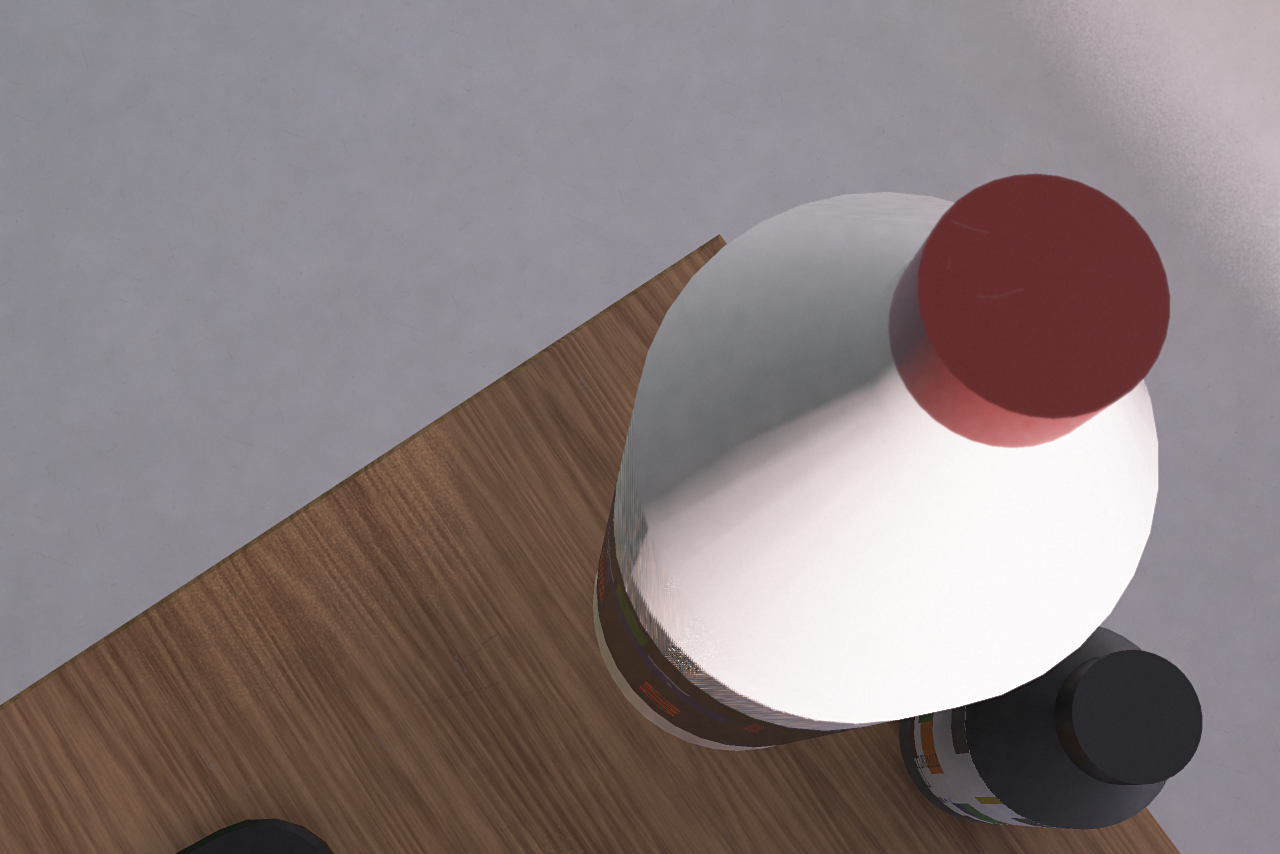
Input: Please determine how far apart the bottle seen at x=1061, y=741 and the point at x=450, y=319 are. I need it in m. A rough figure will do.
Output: Around 1.04 meters, point to point.
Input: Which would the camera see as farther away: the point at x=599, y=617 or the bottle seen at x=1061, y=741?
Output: the point at x=599, y=617
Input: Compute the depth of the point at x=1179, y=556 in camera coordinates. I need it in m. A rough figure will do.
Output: 1.34 meters or so.
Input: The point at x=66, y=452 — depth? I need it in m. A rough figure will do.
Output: Looks like 1.31 meters.
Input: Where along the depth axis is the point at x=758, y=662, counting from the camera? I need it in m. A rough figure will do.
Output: 0.25 meters.
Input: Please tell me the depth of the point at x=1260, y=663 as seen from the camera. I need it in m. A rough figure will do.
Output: Close to 1.32 meters.
